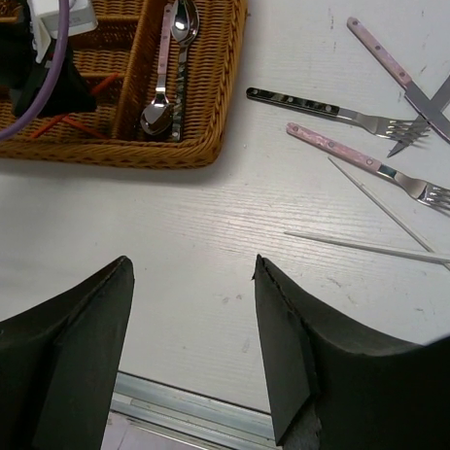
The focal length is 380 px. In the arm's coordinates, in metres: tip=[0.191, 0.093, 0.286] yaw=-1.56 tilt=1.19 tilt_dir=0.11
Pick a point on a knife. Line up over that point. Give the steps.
Knife: pixel (430, 112)
Where the gripper would land: (262, 312)
Offset right in the picture ≈ 0.196 m
Offset up in the picture ≈ 0.217 m
Picture right, in the arm's axes = (cos(yaw), sin(yaw)) = (cos(-1.56), sin(-1.56)) = (0.011, -1.000)
Picture up, in the arm's axes = (-sin(yaw), cos(yaw)) = (1.000, 0.011)
Move = offset right × picture right + offset up × picture up = 0.196 × (0.011, -1.000) + 0.217 × (1.000, 0.011) = (0.219, -0.194) m
Goal = tip + move = (0.191, 0.093) + (0.219, -0.194) = (0.410, -0.101) m
Distance to move = √(0.219² + (-0.194)²) = 0.293 m
Lined up already (within 0.02 m)? 0.293 ≥ 0.02, so no
